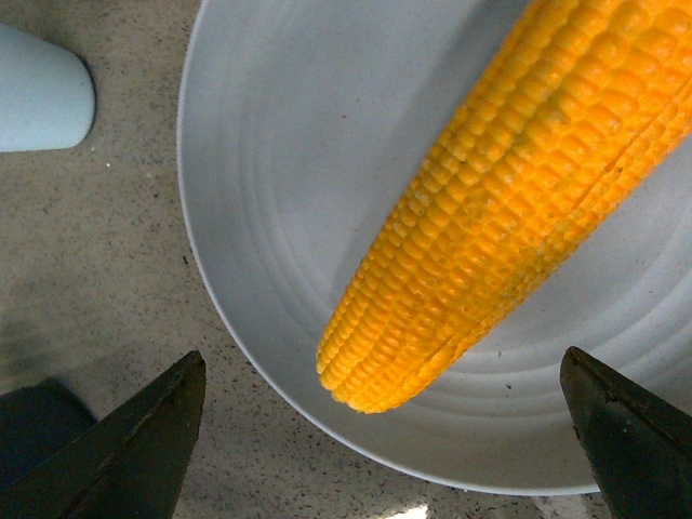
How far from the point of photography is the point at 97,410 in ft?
0.97

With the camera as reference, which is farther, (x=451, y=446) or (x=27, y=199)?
(x=27, y=199)

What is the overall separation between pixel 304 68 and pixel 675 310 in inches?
6.14

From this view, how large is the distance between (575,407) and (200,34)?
178 mm

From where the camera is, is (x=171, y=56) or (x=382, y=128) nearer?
(x=382, y=128)

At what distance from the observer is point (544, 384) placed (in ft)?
0.49

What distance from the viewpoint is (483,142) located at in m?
0.11

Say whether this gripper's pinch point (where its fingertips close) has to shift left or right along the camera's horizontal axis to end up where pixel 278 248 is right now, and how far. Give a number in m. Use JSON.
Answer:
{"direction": "left", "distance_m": 0.038}

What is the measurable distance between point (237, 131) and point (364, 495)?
175 millimetres

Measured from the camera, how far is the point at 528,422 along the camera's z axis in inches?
5.97

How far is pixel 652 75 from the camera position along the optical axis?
9.0 centimetres

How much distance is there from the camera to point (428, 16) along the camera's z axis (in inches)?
5.85

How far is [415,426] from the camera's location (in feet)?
0.54

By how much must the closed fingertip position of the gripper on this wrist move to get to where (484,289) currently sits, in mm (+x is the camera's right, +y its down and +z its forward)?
(29, -16, 14)

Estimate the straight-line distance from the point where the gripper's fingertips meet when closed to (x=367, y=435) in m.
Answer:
0.08

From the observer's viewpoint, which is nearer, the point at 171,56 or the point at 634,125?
the point at 634,125

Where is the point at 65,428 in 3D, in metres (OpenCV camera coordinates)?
(-0.192, 0.112, 0.291)

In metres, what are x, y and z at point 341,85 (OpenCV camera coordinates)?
(-0.002, -0.070, 0.168)

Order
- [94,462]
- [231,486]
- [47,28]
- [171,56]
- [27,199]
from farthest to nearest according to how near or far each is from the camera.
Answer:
[27,199]
[47,28]
[231,486]
[171,56]
[94,462]

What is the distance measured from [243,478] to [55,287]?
0.19 meters

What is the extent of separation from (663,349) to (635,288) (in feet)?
0.07

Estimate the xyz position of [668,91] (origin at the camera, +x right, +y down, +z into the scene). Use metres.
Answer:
(0.069, -0.037, 0.091)

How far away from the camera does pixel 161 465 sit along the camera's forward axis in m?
0.08

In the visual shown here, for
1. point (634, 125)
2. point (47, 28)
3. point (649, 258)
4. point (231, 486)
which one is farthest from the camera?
point (47, 28)

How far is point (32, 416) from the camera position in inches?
11.45

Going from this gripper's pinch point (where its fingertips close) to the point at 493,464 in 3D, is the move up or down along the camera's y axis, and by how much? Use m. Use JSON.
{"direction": "down", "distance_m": 0.046}

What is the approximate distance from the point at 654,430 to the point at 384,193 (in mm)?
116
